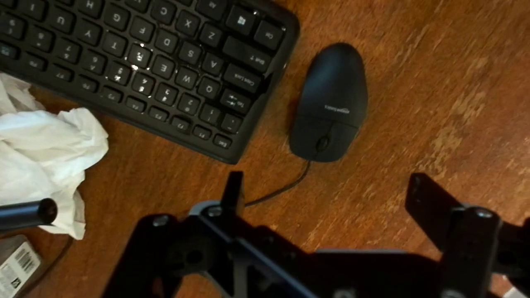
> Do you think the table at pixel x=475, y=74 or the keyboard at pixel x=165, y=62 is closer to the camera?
keyboard
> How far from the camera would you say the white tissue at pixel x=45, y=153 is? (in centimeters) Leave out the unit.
26.0
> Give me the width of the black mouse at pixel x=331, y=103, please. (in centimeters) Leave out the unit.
6.0
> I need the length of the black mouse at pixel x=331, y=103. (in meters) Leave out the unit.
0.106
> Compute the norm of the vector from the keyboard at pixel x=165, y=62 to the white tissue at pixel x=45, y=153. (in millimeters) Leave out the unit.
134
